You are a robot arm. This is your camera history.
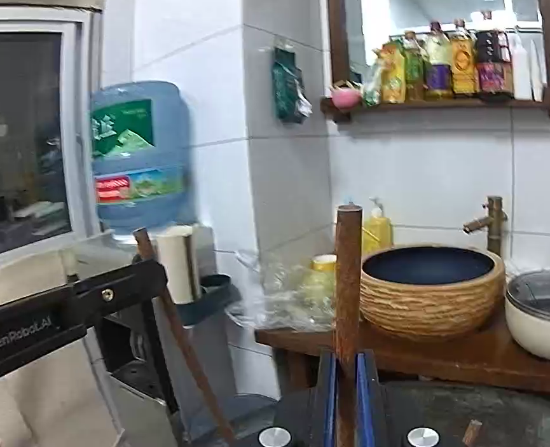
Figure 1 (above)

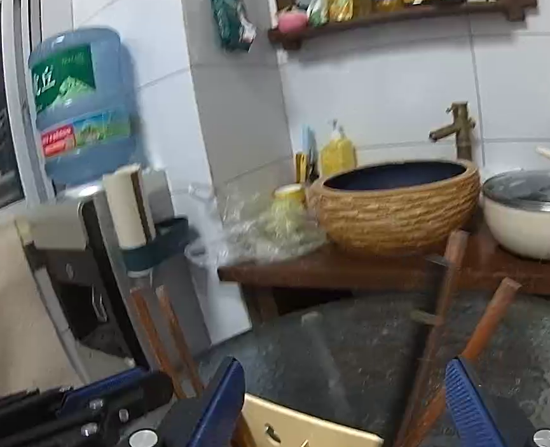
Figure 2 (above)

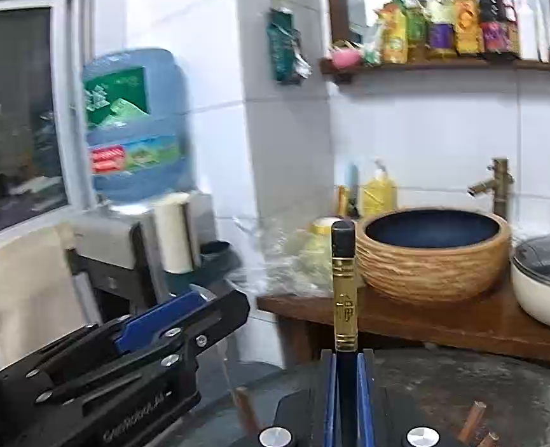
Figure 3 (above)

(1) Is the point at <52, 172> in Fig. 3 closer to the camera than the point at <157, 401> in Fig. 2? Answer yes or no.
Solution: No.
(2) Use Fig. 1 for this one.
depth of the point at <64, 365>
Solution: 1.009m.
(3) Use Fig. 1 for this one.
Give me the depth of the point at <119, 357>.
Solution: 1.073m.
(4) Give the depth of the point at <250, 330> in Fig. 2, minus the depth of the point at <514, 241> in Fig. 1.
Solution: -0.347m.
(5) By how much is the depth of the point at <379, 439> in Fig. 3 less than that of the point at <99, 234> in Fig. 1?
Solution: 1.046m.
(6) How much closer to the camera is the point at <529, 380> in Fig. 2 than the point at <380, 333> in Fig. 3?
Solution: 0.435m.
